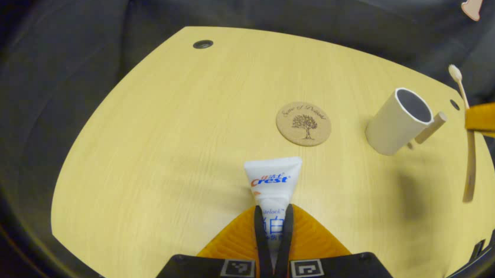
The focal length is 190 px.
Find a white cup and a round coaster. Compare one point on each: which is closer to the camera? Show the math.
White cup: pixel (404, 116), depth ≈ 25.0 cm
Round coaster: pixel (304, 124), depth ≈ 34.6 cm
Comparison: 25.0 < 34.6
Closer to the camera: white cup
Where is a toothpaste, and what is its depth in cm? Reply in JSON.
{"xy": [272, 174], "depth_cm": 15.0}
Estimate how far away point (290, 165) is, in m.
0.155
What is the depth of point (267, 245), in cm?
8.6
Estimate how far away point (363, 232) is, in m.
0.225
